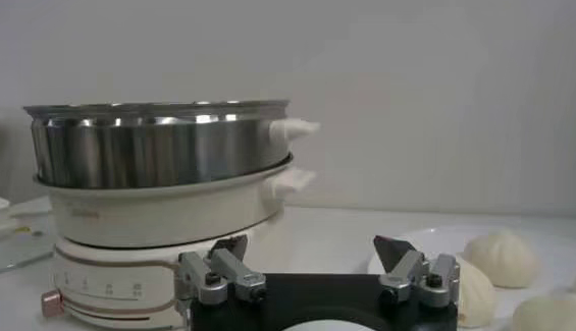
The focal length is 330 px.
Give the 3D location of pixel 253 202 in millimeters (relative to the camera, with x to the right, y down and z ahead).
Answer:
(-35, 37, 336)

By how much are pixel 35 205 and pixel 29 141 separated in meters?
0.186

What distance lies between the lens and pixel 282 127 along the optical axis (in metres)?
0.358

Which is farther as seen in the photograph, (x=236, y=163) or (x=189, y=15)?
(x=189, y=15)

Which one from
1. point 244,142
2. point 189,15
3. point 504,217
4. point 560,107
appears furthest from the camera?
point 189,15

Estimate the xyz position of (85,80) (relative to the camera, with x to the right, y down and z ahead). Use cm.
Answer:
(-46.2, -19.3, 76.5)

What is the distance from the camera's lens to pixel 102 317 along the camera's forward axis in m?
0.319

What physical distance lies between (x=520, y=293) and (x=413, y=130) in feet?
1.041

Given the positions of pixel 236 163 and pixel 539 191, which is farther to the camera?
pixel 539 191

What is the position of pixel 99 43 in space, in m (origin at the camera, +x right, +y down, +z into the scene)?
(-0.414, -0.269, 0.737)

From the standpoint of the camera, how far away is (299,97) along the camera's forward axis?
65.4 cm

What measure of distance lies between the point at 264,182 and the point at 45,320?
0.909ft

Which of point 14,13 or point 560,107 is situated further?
point 14,13

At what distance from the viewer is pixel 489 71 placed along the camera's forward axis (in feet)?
1.854

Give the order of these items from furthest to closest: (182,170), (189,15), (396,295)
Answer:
(189,15), (182,170), (396,295)

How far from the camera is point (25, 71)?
0.797 metres

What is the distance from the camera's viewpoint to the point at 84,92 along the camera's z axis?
77.2cm

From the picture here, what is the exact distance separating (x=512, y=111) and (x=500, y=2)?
0.601 ft

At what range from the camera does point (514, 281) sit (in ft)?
1.258

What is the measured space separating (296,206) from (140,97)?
1.372 ft

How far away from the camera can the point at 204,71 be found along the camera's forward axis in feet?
2.269

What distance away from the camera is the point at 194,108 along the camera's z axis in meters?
0.282

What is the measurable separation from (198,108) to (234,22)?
0.438 meters
